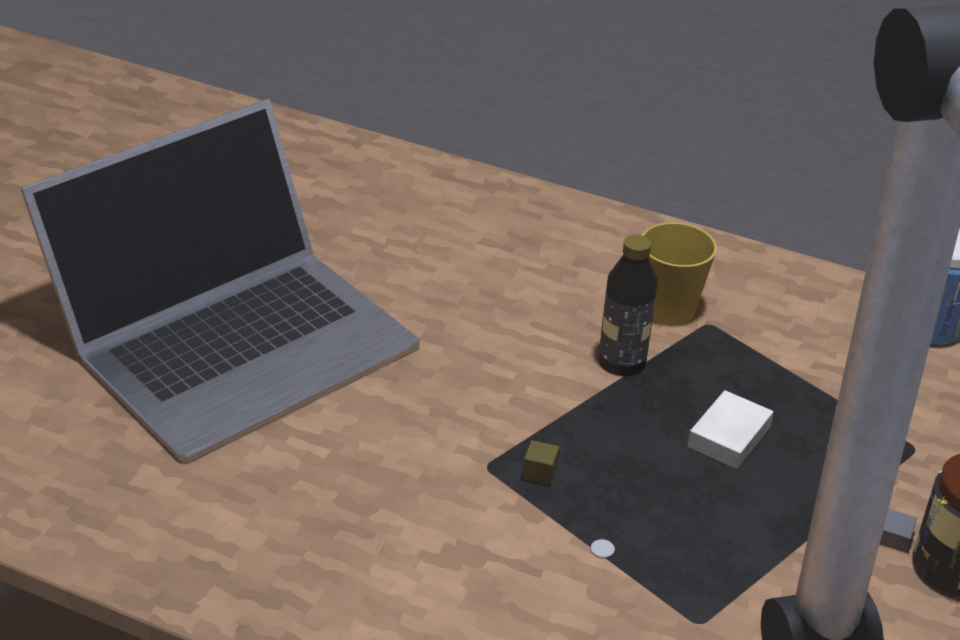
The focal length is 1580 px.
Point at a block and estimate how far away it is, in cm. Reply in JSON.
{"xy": [540, 462], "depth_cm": 163.7}
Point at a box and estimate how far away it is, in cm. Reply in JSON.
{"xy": [730, 429], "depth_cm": 169.9}
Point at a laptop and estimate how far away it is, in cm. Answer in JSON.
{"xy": [204, 283], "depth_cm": 185.4}
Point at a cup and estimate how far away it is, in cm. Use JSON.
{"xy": [679, 279], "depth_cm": 182.4}
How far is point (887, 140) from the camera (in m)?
3.438
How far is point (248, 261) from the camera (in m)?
1.886
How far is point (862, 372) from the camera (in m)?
1.193
